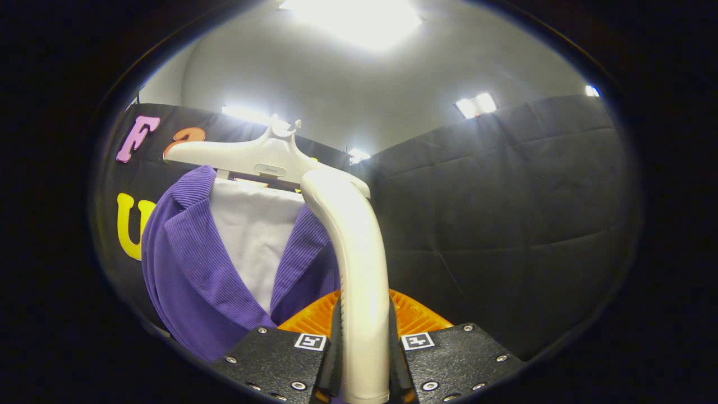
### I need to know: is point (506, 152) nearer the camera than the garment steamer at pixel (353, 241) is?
no

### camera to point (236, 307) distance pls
I'd estimate 13.1 cm.

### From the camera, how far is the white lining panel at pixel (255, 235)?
Roughly 19.6 cm.

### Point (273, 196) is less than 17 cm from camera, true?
no

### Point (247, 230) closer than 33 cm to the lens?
yes

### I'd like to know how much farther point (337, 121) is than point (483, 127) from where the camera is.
Roughly 172.1 cm.

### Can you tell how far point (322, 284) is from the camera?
It's roughly 21.1 cm from the lens.

